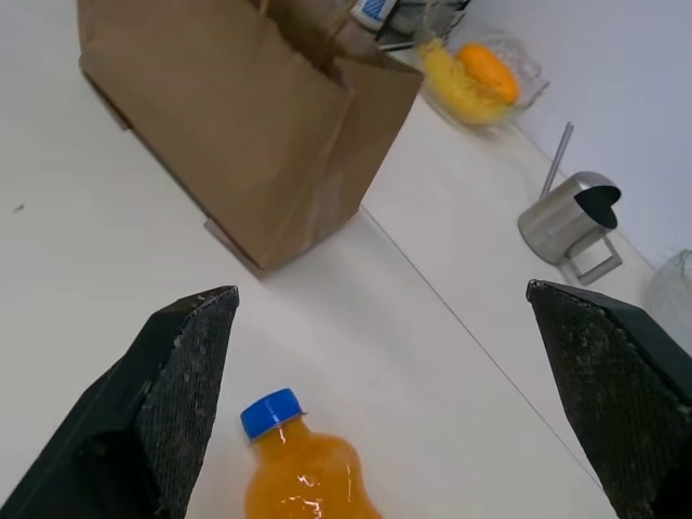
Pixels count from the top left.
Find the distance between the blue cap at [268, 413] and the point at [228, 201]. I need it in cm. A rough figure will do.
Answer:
About 13 cm.
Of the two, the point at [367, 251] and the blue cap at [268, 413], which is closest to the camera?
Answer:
The blue cap at [268, 413].
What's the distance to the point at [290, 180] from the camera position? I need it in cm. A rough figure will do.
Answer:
About 23 cm.
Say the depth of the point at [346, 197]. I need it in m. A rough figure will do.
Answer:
About 0.29 m.
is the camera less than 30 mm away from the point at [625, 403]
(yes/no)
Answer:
No.
